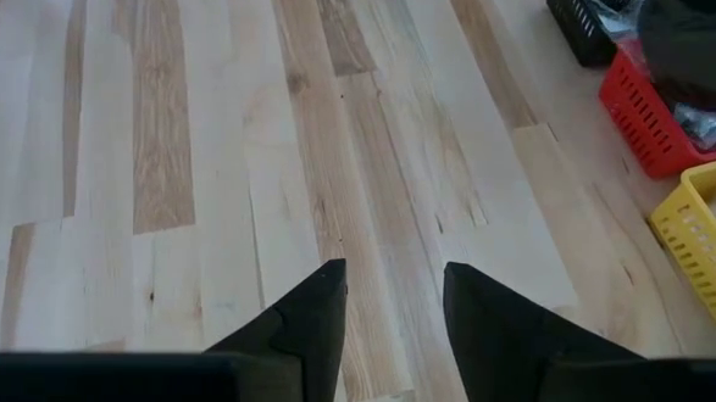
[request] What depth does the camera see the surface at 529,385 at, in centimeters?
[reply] 6.2 cm
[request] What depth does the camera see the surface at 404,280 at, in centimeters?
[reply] 28.6 cm
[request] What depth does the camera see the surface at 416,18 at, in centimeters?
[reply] 39.1 cm
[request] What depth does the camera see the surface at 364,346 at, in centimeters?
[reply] 26.7 cm
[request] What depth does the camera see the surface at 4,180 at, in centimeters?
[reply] 31.0 cm
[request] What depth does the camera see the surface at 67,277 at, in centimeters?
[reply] 28.1 cm
